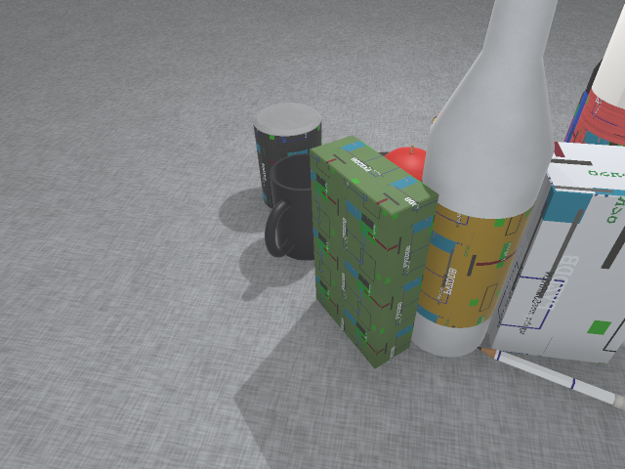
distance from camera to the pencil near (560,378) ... 13.0in.
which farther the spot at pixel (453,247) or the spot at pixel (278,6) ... The spot at pixel (278,6).
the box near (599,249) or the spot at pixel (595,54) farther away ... The spot at pixel (595,54).
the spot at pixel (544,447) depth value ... 11.8in.
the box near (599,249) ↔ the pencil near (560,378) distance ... 4.6in.
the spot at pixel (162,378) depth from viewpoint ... 14.0in.
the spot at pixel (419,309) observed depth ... 13.5in.
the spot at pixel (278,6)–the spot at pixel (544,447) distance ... 50.6in.
